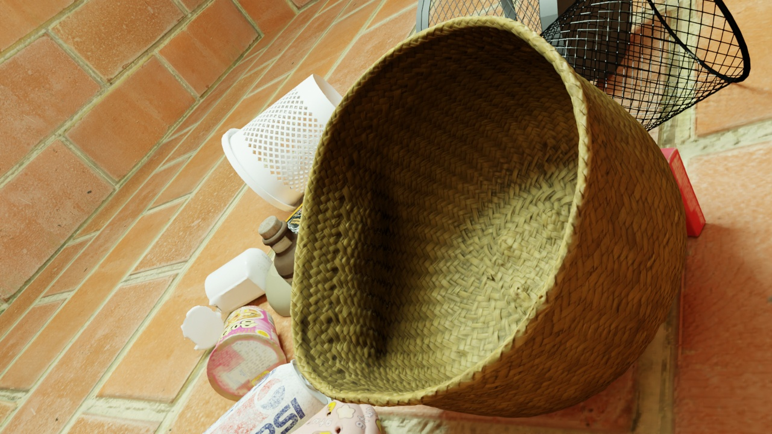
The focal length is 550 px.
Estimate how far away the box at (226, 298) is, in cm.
88.7
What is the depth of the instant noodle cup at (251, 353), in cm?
73.4
